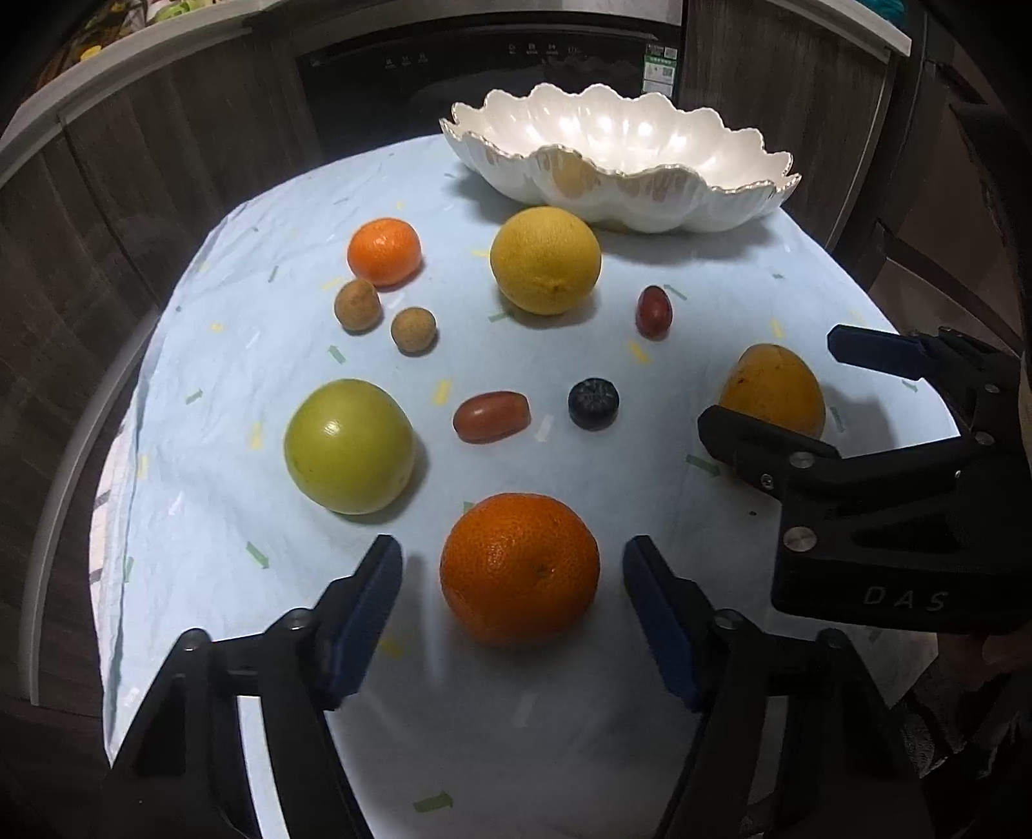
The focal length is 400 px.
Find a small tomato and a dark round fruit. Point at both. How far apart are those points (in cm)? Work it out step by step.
Small tomato: at (491, 415), depth: about 15.3 cm
Dark round fruit: at (595, 403), depth: about 15.5 cm
Gap across the image: about 4.1 cm
Depth gap = 15.5 - 15.3 = 0.2 cm
Straight-line distance = sqrt(gap across the image^2 + depth gap^2) = sqrt(4.1^2 + 0.2^2) = 4.1 cm
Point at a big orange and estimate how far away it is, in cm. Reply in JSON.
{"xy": [519, 569], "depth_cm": 9.5}
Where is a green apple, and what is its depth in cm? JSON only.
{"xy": [349, 446], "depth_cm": 11.7}
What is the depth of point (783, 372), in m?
0.130
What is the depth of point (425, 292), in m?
0.213
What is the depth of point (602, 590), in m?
0.126
